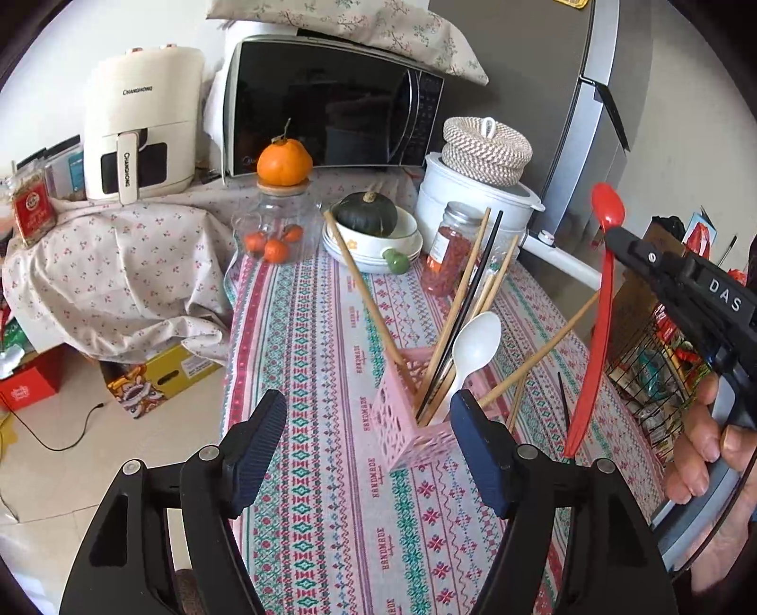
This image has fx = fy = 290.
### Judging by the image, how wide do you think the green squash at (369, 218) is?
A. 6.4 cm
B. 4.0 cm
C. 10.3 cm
C

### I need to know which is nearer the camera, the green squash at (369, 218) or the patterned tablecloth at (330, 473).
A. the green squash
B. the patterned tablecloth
B

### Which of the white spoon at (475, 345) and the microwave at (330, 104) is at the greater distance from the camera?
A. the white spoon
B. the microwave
B

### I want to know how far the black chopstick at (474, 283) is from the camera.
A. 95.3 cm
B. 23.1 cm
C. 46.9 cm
B

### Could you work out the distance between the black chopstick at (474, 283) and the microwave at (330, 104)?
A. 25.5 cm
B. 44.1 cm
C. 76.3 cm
B

